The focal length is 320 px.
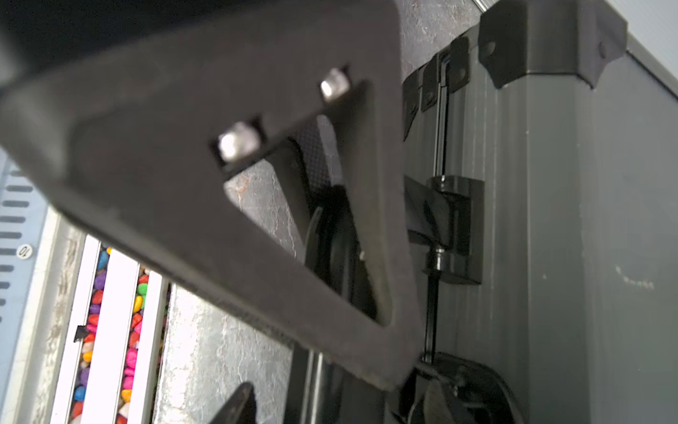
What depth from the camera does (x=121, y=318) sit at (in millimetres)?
230

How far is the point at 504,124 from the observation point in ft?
0.386

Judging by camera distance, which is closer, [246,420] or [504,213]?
[246,420]

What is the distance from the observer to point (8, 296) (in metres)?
0.223

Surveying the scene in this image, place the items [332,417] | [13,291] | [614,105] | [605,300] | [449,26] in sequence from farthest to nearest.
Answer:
[449,26] > [13,291] > [614,105] > [605,300] > [332,417]

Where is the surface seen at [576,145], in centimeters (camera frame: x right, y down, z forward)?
(7.8, -2.0, 10.6)

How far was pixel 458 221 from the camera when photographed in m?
0.118

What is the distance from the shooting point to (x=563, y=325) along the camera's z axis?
3.68 inches

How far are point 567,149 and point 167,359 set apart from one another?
0.258 metres

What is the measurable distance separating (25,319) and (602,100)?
348mm

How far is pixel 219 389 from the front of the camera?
0.224 meters

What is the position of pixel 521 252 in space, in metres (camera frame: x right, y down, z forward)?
(0.059, 0.012, 0.104)

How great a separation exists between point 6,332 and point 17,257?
0.048 metres

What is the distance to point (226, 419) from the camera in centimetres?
7.6

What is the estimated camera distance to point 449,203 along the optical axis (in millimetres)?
119

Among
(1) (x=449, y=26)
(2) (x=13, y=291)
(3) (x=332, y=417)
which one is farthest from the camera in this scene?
(1) (x=449, y=26)

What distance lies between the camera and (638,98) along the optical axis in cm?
13.0

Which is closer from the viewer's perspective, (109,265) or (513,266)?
(513,266)

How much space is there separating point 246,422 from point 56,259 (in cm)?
23.4

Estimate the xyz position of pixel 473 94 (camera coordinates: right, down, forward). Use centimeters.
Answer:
(5.5, -4.4, 13.2)

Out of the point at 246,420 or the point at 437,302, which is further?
the point at 437,302

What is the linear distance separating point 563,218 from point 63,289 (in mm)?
302

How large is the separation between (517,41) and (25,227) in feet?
1.063
